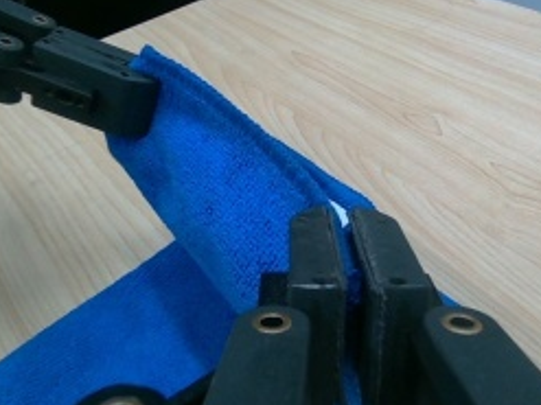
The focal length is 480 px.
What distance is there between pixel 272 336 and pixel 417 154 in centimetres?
24.1

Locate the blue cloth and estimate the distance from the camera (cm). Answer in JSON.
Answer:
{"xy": [211, 184], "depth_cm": 13.5}

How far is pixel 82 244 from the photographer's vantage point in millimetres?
271

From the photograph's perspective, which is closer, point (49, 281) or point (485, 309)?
point (485, 309)

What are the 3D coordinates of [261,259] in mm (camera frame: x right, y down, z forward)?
(-2, 13, 107)

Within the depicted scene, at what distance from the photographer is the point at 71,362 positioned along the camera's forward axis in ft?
0.685

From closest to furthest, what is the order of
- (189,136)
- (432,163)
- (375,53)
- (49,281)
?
1. (189,136)
2. (49,281)
3. (432,163)
4. (375,53)

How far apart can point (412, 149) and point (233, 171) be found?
0.613 feet

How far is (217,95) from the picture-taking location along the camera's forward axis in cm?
14.7

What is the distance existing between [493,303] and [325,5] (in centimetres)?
33.9

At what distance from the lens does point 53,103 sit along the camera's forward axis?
16.5cm

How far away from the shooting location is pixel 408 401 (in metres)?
0.075

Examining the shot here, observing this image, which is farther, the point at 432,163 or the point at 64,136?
the point at 64,136

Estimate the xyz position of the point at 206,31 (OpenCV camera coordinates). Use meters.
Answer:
(-0.057, -0.156, 0.444)

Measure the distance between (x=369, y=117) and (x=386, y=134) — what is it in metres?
0.023

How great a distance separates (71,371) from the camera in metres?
0.206

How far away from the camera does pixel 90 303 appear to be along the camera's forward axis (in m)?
0.229

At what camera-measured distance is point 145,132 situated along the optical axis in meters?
0.170
